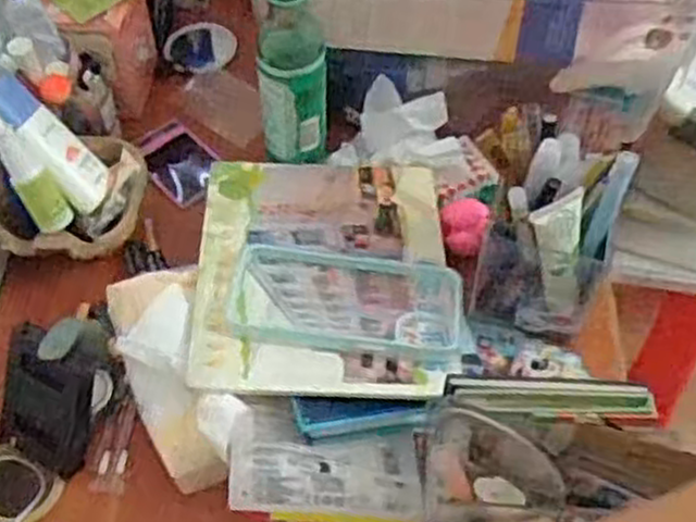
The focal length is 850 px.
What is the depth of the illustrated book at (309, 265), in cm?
56.8
